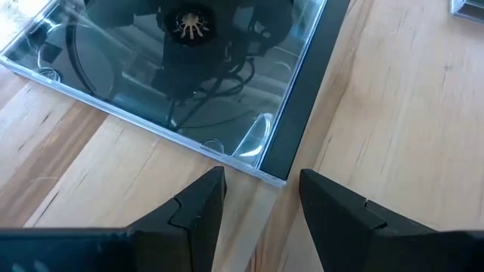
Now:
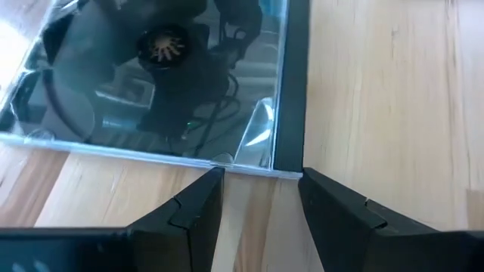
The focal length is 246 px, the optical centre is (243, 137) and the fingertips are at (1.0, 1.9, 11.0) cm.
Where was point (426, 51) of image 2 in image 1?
[474, 89]
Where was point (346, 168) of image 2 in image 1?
[379, 182]
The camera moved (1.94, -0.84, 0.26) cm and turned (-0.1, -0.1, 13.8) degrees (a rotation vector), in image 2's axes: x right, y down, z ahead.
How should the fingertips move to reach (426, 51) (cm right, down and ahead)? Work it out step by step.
In image 1: (474, 89)
Lens distortion: small
Corrected for the turn = (474, 89) rotated by (0.1, 0.1, -13.8) degrees = (457, 35)
Parallax in x = 457 − 426 = 31 px
Pixels from centre = 457 − 243 = 214 px
Depth = (focal length × move right − pixels from centre × move ahead) ÷ parallax = (246 × 1.94 − 214 × 0.26) ÷ 31 = (477.24 − 55.64) ÷ 31 = 421.6 ÷ 31 = 13.6 cm
Right of the camera ≈ 10.3 cm
Down from the camera ≈ -4.8 cm
From the fingertips = (right, down, depth) − fingertips = (10.3, -4.8, 13.6) − (1.0, 1.9, 11.0) = (9.3, -6.7, 2.6) cm
Between the fingers? no
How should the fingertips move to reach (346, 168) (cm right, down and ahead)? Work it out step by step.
In image 1: (379, 182)
Lens distortion: small
Corrected for the turn = (379, 182) rotated by (0.1, 0.1, -13.8) degrees = (386, 148)
Parallax in x = 386 − 346 = 40 px
Pixels from centre = 386 − 243 = 143 px
Depth = (focal length × move right − pixels from centre × move ahead) ÷ parallax = (246 × 1.94 − 143 × 0.26) ÷ 40 = (477.24 − 37.18) ÷ 40 = 440.06 ÷ 40 = 11.0 cm
Right of the camera = (x − centre x) × depth ÷ focal length = (346 − 243) × 11.0 ÷ 246 = 4.6 cm
Down from the camera = (y − centre y) × depth ÷ focal length = (168 − 137) × 11.0 ÷ 246 = 1.4 cm
From the fingertips = (right, down, depth) − fingertips = (4.6, 1.4, 11.0) − (1.0, 1.9, 11.0) = (3.6, -0.5, 0.0) cm
Between the fingers? maybe
